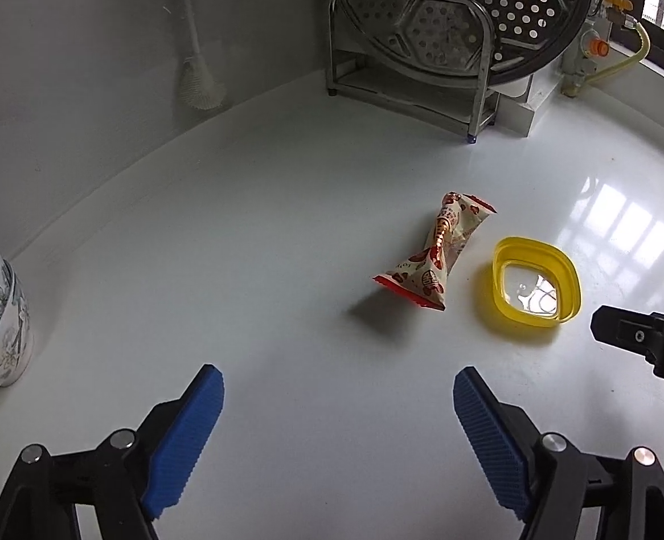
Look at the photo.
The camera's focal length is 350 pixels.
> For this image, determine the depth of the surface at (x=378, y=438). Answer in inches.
6.8 in.
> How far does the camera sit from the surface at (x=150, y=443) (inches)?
2.7 in.
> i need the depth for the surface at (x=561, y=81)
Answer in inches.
19.1 in.
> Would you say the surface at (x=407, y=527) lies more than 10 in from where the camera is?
No.
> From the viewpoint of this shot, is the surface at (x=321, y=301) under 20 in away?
Yes.
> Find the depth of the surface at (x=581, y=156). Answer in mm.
356 mm.
